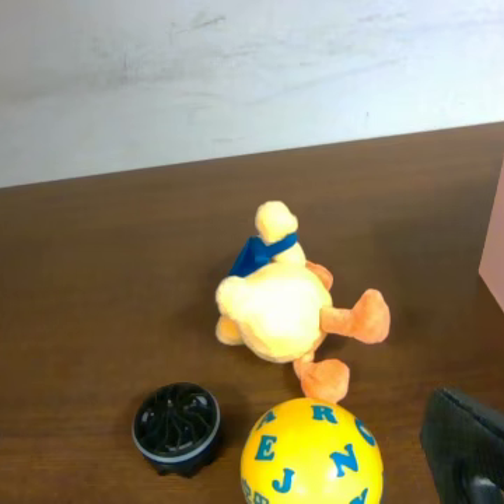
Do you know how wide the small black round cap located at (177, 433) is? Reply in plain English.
The small black round cap located at (177, 433) measures 50 mm across.
